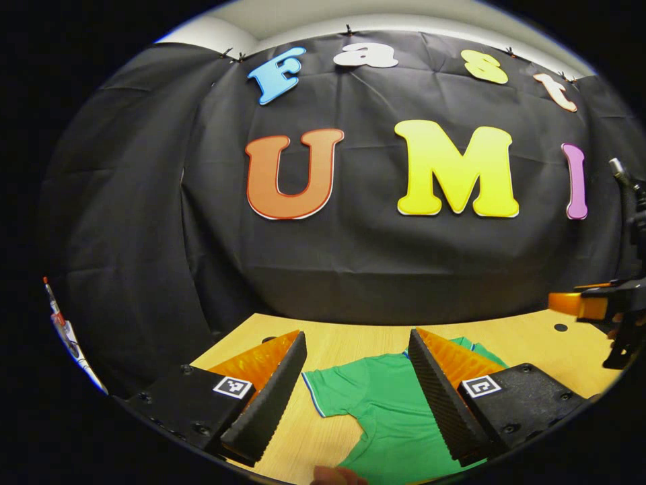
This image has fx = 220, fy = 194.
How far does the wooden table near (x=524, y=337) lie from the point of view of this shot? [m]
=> 0.292
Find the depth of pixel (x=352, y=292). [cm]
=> 52.4
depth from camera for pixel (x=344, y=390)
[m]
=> 0.281
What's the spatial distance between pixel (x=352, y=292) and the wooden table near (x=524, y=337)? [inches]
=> 18.6
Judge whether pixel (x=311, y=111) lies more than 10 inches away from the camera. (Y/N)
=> Y
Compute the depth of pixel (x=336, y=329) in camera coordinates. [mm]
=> 509
